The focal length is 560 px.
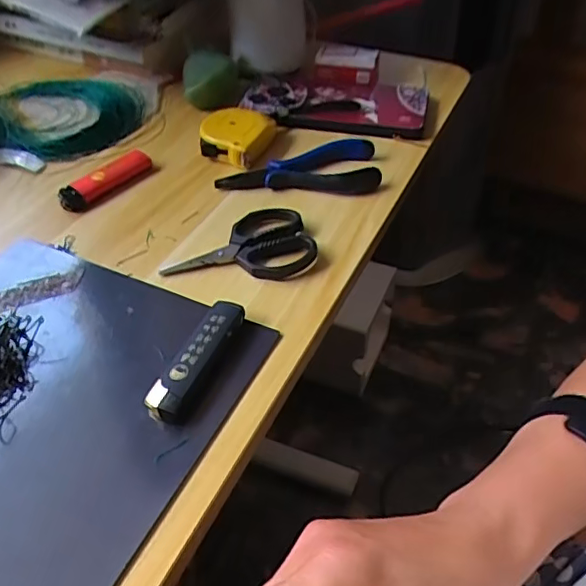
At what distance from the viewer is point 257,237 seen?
1.207 feet

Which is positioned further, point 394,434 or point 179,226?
point 394,434

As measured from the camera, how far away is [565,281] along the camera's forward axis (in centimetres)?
152.1

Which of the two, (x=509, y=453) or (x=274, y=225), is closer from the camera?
(x=509, y=453)

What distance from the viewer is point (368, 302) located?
131.3 centimetres

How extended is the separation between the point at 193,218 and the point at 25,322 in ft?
0.43

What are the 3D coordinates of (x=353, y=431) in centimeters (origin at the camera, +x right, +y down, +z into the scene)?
(13.0, 29.8, 119.7)

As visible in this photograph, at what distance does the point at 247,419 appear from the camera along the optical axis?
28.1 centimetres

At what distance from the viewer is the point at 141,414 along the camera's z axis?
11.15 inches

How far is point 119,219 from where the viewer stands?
1.304ft

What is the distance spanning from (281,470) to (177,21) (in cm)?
86.2

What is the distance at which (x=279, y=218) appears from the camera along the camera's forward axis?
15.18 inches

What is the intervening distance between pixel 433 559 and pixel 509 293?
1.38 meters

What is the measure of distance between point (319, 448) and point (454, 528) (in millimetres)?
932

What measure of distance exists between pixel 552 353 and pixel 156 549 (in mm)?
1334

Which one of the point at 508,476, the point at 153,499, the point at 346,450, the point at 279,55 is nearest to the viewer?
the point at 153,499

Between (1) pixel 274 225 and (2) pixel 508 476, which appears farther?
(1) pixel 274 225

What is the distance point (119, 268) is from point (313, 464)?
0.87 m

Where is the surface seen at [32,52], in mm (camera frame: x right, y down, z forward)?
(-283, -261, 603)

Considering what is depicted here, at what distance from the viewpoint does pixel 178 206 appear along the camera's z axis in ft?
1.32

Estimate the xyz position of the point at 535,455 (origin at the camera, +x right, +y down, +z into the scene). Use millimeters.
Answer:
(128, 86, 294)

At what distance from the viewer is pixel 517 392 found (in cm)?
130.1

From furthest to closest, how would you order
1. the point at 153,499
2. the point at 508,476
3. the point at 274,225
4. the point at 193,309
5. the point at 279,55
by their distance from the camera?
the point at 279,55, the point at 274,225, the point at 193,309, the point at 508,476, the point at 153,499
